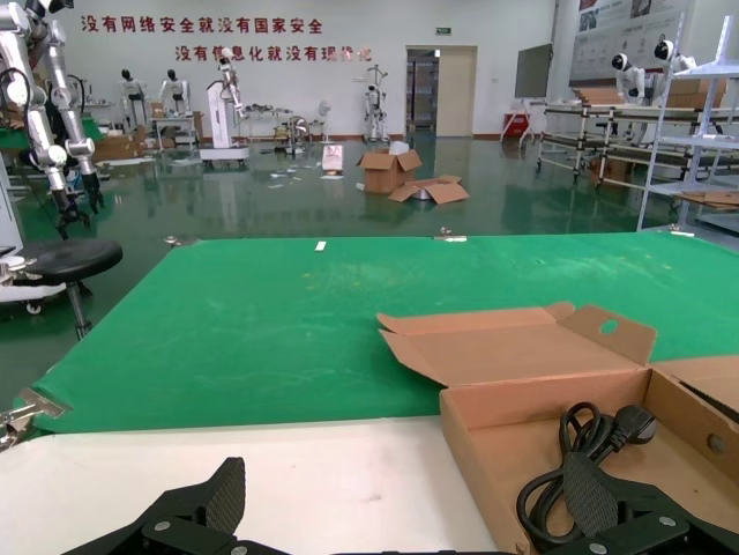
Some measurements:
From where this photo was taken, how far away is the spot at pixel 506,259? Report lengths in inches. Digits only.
32.8

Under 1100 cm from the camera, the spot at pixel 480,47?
Yes

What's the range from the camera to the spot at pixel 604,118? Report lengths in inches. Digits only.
178.4

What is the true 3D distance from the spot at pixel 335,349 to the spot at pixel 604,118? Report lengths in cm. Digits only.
495.6

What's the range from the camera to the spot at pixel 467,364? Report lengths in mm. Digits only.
497

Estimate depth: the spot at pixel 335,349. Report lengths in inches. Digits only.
21.8

